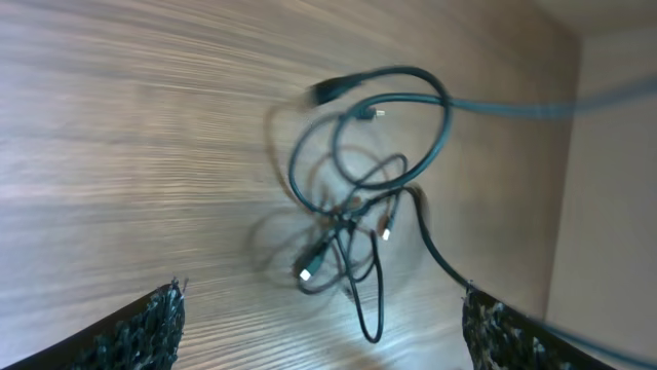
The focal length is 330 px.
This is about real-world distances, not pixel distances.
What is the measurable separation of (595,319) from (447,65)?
74.0cm

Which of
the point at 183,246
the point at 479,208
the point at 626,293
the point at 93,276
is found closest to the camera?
the point at 93,276

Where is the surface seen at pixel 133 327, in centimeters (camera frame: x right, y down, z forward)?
(-4.2, 3.0, 7.1)

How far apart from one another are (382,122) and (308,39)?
0.475 feet

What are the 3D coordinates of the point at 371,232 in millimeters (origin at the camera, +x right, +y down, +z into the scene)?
(57, 64, 457)

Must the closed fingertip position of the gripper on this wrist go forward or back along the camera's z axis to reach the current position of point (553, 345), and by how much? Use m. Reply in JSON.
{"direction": "back", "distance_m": 0.032}

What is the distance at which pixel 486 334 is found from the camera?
0.275 ft

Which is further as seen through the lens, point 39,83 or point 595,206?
point 595,206

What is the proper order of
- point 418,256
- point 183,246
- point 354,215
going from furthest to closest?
point 418,256 > point 354,215 > point 183,246

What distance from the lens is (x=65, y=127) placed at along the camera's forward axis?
25.5 cm

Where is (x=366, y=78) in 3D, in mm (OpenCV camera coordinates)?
(48, -136, 423)

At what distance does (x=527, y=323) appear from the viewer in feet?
0.236

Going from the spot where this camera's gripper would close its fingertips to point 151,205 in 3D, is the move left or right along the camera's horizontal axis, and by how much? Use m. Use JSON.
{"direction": "left", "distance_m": 0.158}

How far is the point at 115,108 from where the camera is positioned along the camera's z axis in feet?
0.893

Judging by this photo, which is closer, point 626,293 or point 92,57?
point 92,57

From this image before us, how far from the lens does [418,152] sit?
1.622 ft

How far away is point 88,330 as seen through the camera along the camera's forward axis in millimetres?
65

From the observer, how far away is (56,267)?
261mm

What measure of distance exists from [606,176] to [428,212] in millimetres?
567

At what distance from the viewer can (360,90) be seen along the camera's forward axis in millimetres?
419

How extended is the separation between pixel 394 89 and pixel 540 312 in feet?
2.415

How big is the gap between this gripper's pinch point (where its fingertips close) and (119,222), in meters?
0.259

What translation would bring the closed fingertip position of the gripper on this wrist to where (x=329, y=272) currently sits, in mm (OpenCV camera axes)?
(1, 76, 326)

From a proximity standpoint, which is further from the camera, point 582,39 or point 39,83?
point 582,39

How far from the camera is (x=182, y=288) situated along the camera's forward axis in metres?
0.319

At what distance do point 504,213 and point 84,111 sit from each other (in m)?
0.690
